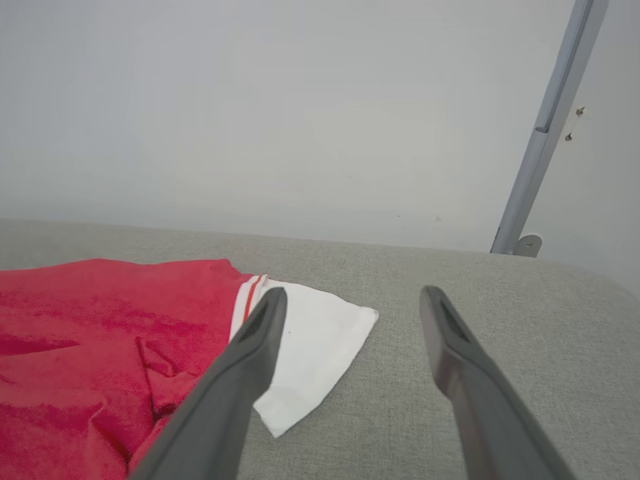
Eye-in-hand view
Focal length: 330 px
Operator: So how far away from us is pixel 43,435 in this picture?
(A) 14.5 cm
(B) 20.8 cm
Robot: (B)
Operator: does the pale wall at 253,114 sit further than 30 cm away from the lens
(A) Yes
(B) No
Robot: (A)
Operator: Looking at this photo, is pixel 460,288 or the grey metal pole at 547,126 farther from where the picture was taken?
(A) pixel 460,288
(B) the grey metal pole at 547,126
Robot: (B)
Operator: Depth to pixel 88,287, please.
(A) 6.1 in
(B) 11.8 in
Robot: (B)
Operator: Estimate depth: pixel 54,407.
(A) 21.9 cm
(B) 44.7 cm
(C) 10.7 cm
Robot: (A)
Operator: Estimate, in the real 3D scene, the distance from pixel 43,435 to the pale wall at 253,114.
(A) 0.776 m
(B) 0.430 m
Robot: (B)
